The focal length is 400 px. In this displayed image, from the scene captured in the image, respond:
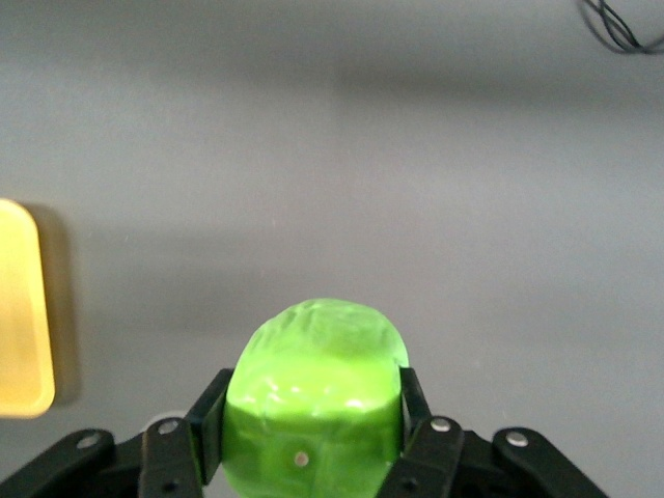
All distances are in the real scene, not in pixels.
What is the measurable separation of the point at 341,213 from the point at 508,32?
257 mm

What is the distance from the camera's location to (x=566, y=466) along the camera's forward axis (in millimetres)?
95

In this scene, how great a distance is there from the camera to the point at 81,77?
0.42 metres

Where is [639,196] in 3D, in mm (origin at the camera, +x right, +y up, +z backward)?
(349, 62, -454)

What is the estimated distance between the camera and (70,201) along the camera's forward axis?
0.45m

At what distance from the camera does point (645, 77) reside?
1.395 ft

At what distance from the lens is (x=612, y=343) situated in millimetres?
496

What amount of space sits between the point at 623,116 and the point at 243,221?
17.10 inches

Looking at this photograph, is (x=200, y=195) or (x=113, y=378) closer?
(x=200, y=195)

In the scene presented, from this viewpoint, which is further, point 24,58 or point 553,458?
point 24,58

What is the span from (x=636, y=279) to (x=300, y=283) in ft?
1.32

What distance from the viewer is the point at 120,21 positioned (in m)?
0.41

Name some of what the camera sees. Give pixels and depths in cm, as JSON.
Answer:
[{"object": "apple", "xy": [316, 389], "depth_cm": 11.9}]

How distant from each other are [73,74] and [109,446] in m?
0.45

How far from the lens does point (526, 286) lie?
478mm

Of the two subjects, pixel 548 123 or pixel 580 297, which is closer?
pixel 548 123

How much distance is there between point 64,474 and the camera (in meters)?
0.09

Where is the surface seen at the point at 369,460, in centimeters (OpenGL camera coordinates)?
(1.0, -6.2, -11.8)
